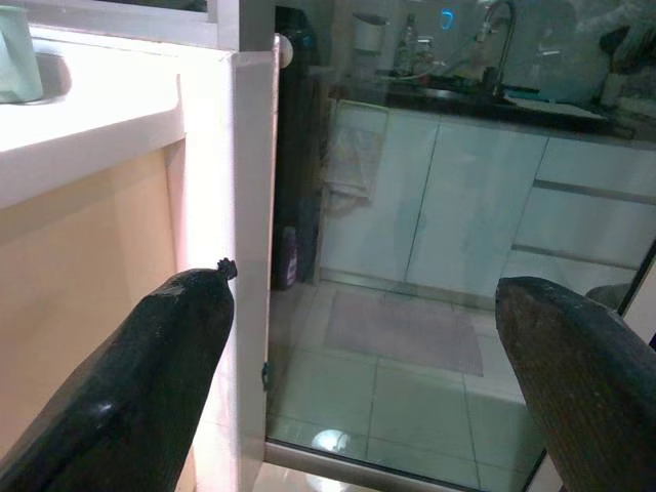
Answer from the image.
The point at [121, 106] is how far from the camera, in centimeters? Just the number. 38.6
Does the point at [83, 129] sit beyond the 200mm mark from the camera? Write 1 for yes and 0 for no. 1
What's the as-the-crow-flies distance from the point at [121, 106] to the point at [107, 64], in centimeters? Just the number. 7.8
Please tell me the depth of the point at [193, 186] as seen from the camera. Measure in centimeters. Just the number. 48.8
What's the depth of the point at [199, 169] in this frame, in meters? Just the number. 0.478
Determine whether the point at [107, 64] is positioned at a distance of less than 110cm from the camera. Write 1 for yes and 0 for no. 1
